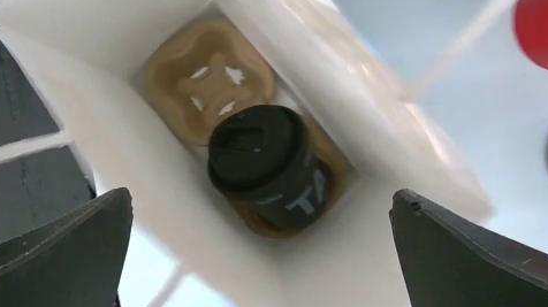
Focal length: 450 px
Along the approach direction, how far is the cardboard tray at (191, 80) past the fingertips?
0.251 meters.
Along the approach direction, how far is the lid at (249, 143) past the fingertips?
0.147 meters.
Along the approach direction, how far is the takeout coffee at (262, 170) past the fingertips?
0.120 meters.
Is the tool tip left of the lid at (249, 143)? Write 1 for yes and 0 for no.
0
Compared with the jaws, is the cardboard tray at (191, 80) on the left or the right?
Left.
